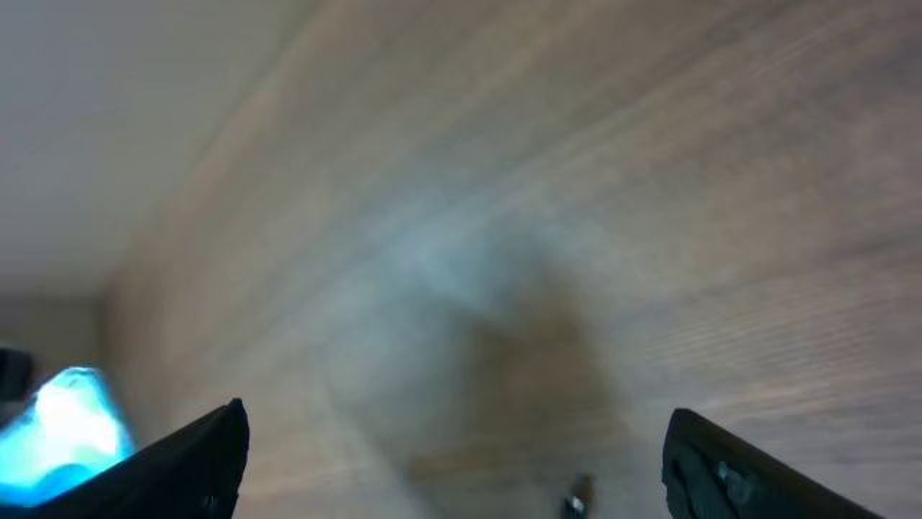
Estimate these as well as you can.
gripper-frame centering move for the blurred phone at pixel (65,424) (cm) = 12 to the left / 4 down
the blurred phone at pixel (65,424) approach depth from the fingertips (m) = 0.04
